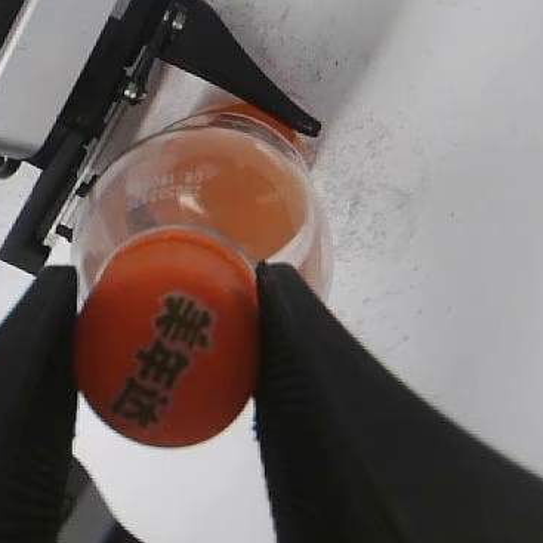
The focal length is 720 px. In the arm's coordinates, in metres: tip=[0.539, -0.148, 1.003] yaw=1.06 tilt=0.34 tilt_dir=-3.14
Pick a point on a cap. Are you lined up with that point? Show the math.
Cap: pixel (167, 321)
Where the gripper would land: (169, 324)
Offset right in the picture ≈ 0.002 m
Offset up in the picture ≈ 0.006 m
Picture right, in the arm's axes = (cos(yaw), sin(yaw)) = (cos(1.06), sin(1.06)) = (0.489, 0.872)
Picture up, in the arm's axes = (-sin(yaw), cos(yaw)) = (-0.872, 0.489)
Move = offset right × picture right + offset up × picture up = 0.002 × (0.489, 0.872) + 0.006 × (-0.872, 0.489) = (-0.004, 0.005) m
Goal = tip + move = (0.539, -0.148) + (-0.004, 0.005) = (0.535, -0.143) m
Length of the move = √((-0.004)² + 0.005²) = 0.006 m
Lined up (within 0.02 m)? 0.006 < 0.02, so yes
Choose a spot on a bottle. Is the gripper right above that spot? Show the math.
Bottle: pixel (210, 199)
Where the gripper would land: (169, 324)
Offset right in the picture ≈ 0.004 m
Offset up in the picture ≈ 0.017 m
Picture right, in the arm's axes = (cos(yaw), sin(yaw)) = (cos(1.06), sin(1.06)) = (0.489, 0.872)
Picture up, in the arm's axes = (-sin(yaw), cos(yaw)) = (-0.872, 0.489)
Move = offset right × picture right + offset up × picture up = 0.004 × (0.489, 0.872) + 0.017 × (-0.872, 0.489) = (-0.013, 0.012) m
Goal = tip + move = (0.539, -0.148) + (-0.013, 0.012) = (0.526, -0.136) m
Length of the move = √((-0.013)² + 0.012²) = 0.018 m
Lined up (within 0.02 m)? 0.018 < 0.02, so yes
